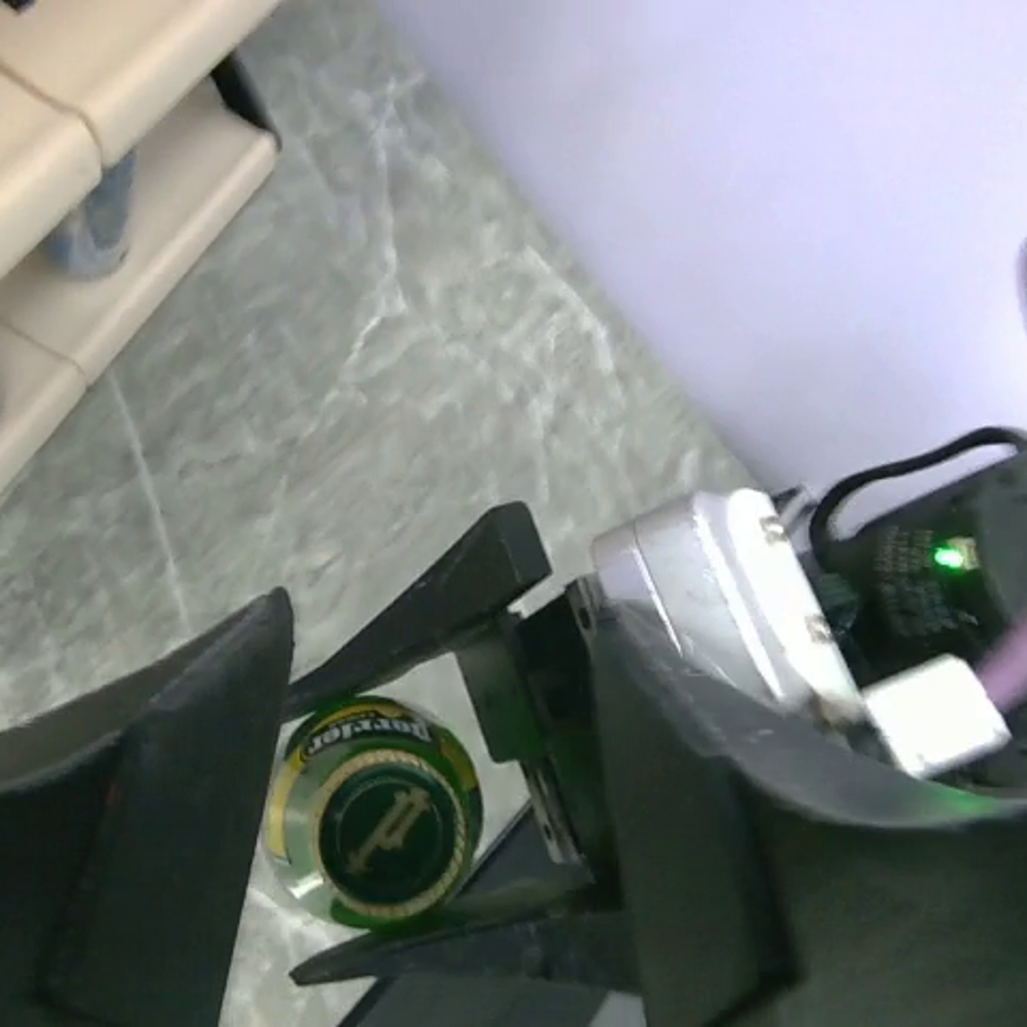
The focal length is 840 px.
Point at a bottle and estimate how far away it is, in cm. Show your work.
Pixel: (373, 829)
Opposite edges: (341, 922), (407, 707)
Size in the image = sqrt((407 - 341)^2 + (922 - 707)^2) = 225 px
Actual size: about 5.8 cm
Depth = focal length * actual size / size in the image = 840 * 5.8 / 225 = 21.7 cm
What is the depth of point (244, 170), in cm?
57.9
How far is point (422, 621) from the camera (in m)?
0.221
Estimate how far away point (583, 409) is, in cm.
67.6
